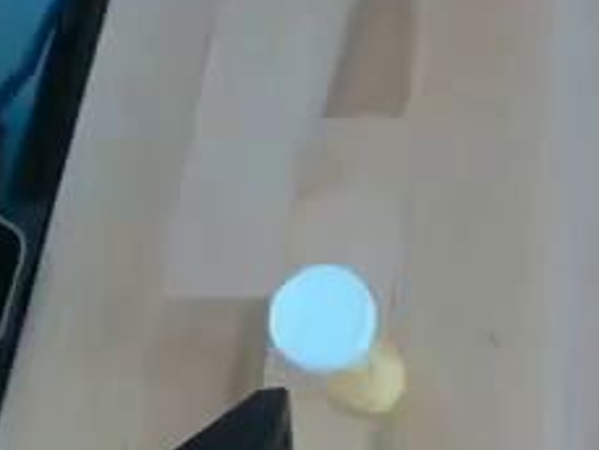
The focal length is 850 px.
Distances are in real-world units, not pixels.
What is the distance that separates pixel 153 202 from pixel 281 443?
0.230 m

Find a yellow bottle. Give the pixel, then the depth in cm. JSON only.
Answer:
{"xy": [330, 336], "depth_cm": 20.6}

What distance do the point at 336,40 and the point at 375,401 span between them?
142 mm

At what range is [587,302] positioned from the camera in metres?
0.248

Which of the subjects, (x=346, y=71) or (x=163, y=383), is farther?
(x=346, y=71)

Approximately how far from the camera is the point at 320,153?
0.302 m

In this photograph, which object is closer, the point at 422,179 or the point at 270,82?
the point at 422,179

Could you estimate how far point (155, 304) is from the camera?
0.295 m

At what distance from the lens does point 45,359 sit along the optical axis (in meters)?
0.299

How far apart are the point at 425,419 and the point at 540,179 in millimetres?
87

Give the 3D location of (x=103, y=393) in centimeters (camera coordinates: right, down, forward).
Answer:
(-6.4, 5.7, 28.6)

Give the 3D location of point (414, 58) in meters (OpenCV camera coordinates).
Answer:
(0.043, -0.060, 0.307)

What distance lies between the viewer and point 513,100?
0.287 metres

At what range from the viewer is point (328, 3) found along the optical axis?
331 millimetres

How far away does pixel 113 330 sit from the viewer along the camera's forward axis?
0.296 meters

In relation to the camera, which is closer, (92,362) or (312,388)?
(312,388)

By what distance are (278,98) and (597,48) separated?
0.115 metres

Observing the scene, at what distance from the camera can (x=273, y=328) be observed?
211 mm
